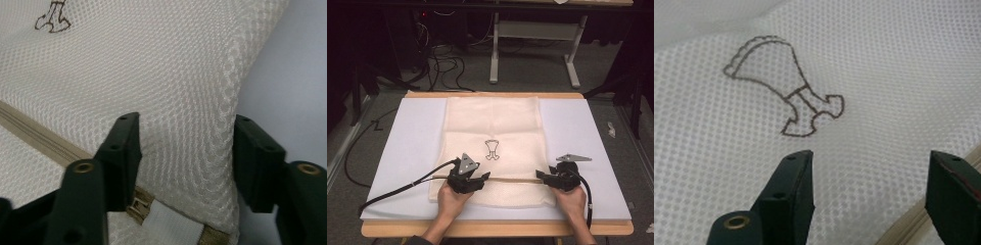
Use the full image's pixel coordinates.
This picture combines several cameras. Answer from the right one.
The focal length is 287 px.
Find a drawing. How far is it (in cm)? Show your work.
Pixel: (785, 99)
Edges: (743, 46), (815, 118)
Apparent size = sqrt((815 - 743)^2 + (118 - 46)^2) = 102 px
Actual size: about 6.2 cm
Distance = focal length * actual size / apparent size = 287 * 6.2 / 102 = 17.4 cm
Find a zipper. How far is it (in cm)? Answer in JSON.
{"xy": [907, 231], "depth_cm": 13.4}
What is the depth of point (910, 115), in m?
0.188
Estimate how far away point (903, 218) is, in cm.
13.7
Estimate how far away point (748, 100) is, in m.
0.170
